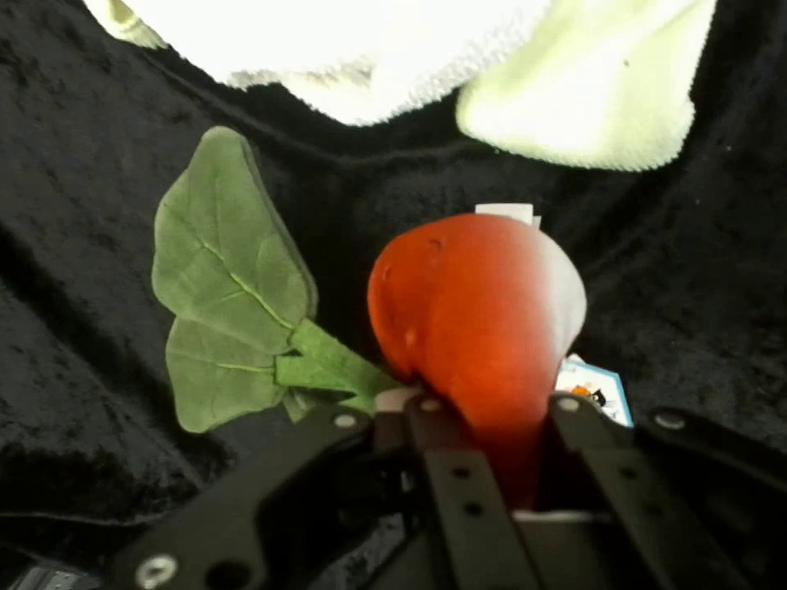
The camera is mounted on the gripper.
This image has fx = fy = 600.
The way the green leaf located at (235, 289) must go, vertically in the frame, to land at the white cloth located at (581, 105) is up.
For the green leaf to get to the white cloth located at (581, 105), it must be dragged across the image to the right.
